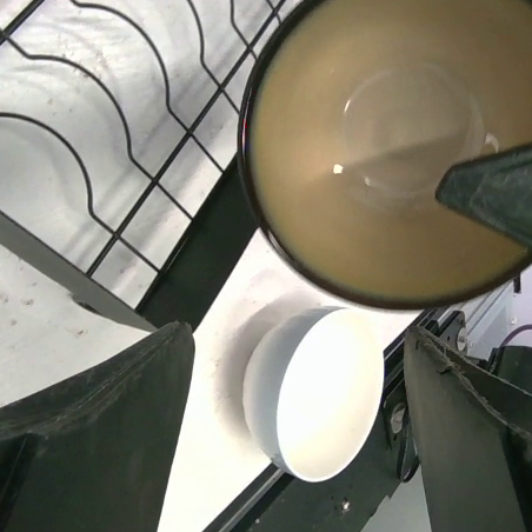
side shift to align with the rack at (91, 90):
Left: 4.4in
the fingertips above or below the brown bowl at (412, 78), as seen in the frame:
Below
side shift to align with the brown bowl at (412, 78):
Right: 1.5in
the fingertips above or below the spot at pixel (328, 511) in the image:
Above
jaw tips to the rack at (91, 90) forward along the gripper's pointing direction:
6.1in
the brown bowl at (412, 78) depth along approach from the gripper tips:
3.4in
